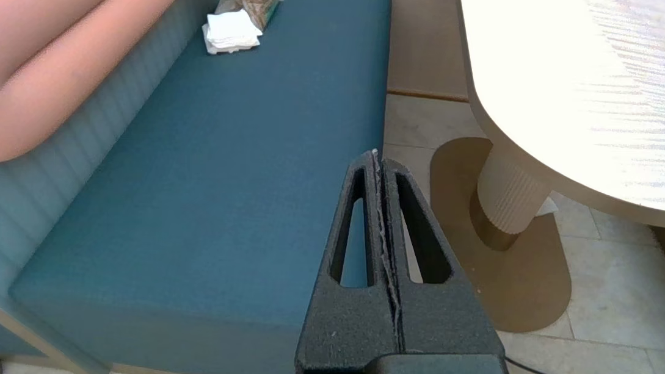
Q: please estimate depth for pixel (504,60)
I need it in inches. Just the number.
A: 18.2
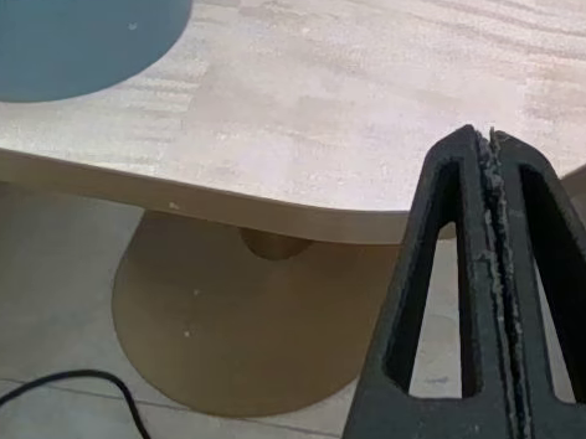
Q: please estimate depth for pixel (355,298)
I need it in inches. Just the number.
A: 42.6
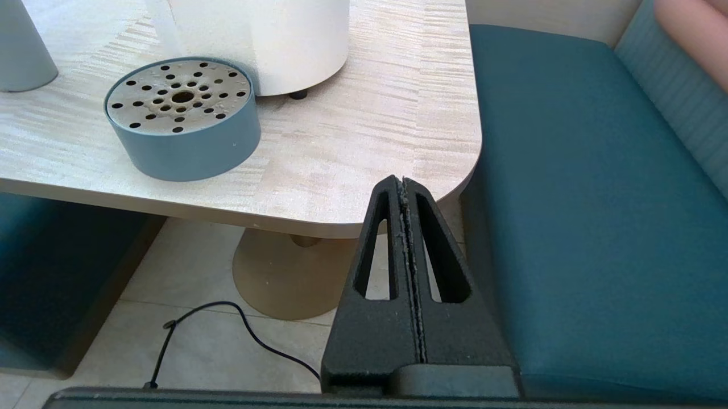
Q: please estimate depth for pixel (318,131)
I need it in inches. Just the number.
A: 14.5
